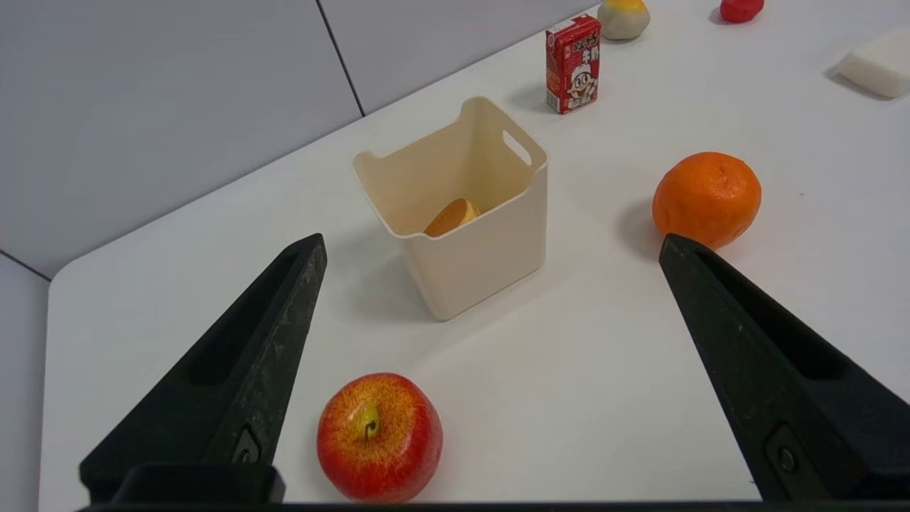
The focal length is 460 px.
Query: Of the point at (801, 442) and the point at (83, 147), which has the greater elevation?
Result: the point at (801, 442)
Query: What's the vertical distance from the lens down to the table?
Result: ~0.331 m
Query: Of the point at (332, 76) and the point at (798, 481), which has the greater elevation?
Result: the point at (798, 481)
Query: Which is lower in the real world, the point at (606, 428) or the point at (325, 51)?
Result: the point at (606, 428)
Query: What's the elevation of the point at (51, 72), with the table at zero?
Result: ~0.174 m
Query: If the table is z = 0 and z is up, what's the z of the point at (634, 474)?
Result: ~0.000 m
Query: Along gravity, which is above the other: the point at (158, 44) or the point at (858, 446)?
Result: the point at (858, 446)
